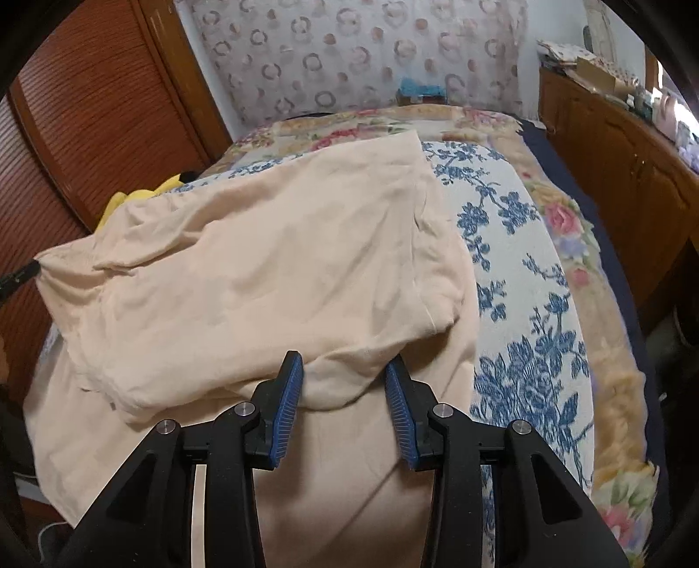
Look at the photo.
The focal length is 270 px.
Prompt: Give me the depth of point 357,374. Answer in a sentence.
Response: The depth of point 357,374 is 12.1 cm.

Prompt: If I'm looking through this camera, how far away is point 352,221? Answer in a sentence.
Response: The camera is separated from point 352,221 by 18.1 cm.

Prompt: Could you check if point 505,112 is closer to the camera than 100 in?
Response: yes

